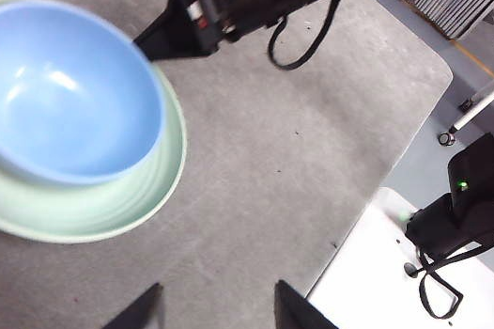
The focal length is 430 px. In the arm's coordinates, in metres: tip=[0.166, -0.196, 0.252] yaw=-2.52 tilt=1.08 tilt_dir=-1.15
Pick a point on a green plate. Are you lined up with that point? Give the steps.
Green plate: at (27, 210)
Going straight down, the gripper lands: below the image
Gap right in the image ≈ -0.089 m
Gap up in the image ≈ 0.141 m
Image right, in the arm's axes = (cos(yaw), sin(yaw)) = (cos(-2.52), sin(-2.52)) = (-0.813, -0.582)
Image up, in the arm's axes = (-sin(yaw), cos(yaw)) = (0.582, -0.813)
Move = gap right × image right + gap up × image up = -0.089 × (-0.813, -0.582) + 0.141 × (0.582, -0.813) = (0.154, -0.063) m
New position = tip + move = (0.166, -0.196) + (0.154, -0.063) = (0.320, -0.259) m
Distance to move = √(0.154² + (-0.063)²) = 0.166 m
Lined up (within 0.02 m)? 0.166 ≥ 0.02, so no
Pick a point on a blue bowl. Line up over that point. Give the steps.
Blue bowl: at (60, 95)
Going straight down, the gripper lands: below the image
Gap right in the image ≈ -0.090 m
Gap up in the image ≈ 0.242 m
Image right, in the arm's axes = (cos(yaw), sin(yaw)) = (cos(-2.52), sin(-2.52)) = (-0.813, -0.582)
Image up, in the arm's axes = (-sin(yaw), cos(yaw)) = (0.582, -0.813)
Move = gap right × image right + gap up × image up = -0.090 × (-0.813, -0.582) + 0.242 × (0.582, -0.813) = (0.214, -0.144) m
New position = tip + move = (0.166, -0.196) + (0.214, -0.144) = (0.380, -0.340) m
Distance to move = √(0.214² + (-0.144)²) = 0.258 m
Lined up already (within 0.02 m)? 0.258 ≥ 0.02, so no
